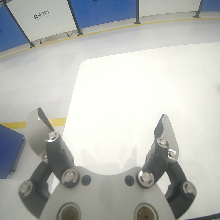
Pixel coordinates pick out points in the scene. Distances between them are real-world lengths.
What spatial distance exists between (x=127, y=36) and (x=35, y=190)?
2.681 meters

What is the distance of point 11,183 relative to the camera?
31.45 inches

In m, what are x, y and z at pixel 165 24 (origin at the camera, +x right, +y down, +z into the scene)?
(1.260, -1.933, 2.189)

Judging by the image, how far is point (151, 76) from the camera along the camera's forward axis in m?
0.388

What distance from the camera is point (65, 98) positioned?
4.483 ft

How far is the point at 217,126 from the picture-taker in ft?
0.812

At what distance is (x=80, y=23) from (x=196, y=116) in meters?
3.406

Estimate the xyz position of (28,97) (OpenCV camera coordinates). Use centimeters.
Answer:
(-128.6, -19.8, 153.5)

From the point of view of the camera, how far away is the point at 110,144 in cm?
26.8

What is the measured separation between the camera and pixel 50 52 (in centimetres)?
242.8

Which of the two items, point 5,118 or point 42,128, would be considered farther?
point 5,118

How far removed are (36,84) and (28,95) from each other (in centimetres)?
24.6

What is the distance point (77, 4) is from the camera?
2.164 meters

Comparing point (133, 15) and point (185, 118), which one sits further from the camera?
point (133, 15)

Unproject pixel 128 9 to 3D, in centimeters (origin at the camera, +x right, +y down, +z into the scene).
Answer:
(42.3, -232.5, 221.5)

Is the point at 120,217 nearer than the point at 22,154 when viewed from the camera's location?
Yes

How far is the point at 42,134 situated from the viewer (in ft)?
0.282

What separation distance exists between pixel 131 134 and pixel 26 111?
161.9cm

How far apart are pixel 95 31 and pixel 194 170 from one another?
3403 mm

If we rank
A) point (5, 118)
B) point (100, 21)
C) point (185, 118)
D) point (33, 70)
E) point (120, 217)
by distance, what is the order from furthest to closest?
1. point (100, 21)
2. point (33, 70)
3. point (5, 118)
4. point (185, 118)
5. point (120, 217)

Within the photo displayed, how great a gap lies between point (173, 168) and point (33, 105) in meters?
1.753

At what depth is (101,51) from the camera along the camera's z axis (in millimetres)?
1987

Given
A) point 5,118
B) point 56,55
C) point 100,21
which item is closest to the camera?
point 5,118
